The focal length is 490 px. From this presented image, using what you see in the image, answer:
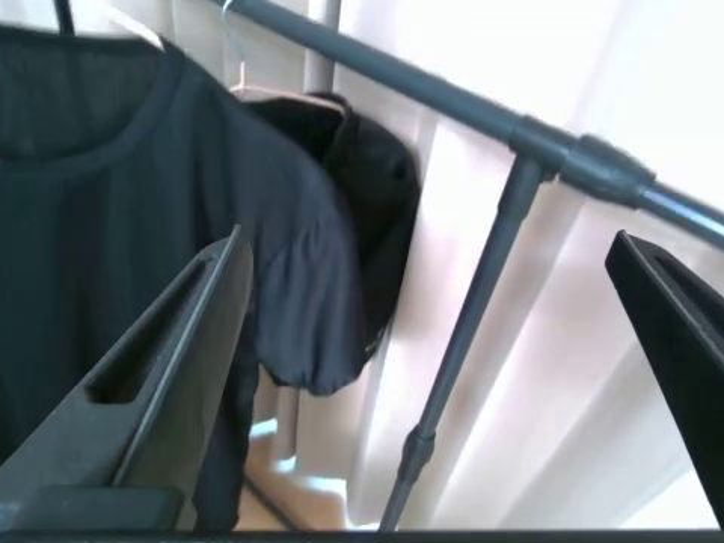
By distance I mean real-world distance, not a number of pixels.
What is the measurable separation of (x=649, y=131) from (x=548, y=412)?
1.403 feet

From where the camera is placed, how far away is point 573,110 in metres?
0.480

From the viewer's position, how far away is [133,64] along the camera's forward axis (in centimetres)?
36.3

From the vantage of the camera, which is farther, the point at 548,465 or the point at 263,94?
the point at 548,465

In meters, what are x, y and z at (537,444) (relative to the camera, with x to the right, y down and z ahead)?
(0.278, 0.273, 0.749)

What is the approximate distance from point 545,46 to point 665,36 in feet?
0.378

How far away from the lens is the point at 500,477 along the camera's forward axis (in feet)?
2.759

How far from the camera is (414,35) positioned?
57.9 centimetres

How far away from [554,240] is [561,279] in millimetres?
50

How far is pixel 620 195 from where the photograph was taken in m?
0.285

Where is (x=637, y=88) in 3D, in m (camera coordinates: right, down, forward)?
(0.251, -0.167, 0.425)

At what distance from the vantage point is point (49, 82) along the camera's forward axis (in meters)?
0.353

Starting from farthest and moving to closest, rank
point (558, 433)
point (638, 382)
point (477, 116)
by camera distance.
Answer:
point (558, 433), point (638, 382), point (477, 116)

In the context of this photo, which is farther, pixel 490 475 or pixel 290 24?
pixel 490 475

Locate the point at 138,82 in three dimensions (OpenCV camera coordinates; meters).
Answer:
(-0.164, -0.140, 0.370)

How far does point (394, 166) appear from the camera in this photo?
619mm

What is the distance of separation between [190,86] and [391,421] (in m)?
0.769

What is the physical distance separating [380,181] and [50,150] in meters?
0.353

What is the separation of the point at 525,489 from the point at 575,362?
1.086 ft

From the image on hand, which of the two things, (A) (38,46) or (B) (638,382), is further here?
(B) (638,382)

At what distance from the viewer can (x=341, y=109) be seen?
0.573 metres

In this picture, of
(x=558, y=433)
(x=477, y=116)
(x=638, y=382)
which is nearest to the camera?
(x=477, y=116)

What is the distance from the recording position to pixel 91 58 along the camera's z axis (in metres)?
0.355
